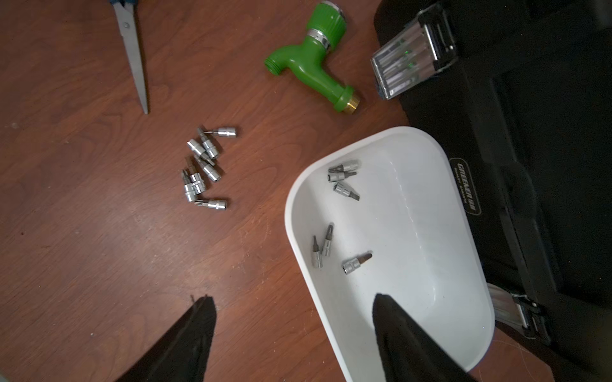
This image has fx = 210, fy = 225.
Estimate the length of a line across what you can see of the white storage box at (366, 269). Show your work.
Actual size ≈ 16.6 cm
Edge pixels: (309, 289), (472, 235)
Size in the image = sqrt((472 - 309)^2 + (289 - 235)^2) = 172 px
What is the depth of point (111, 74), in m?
0.212
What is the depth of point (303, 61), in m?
0.219
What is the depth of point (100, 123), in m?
0.214
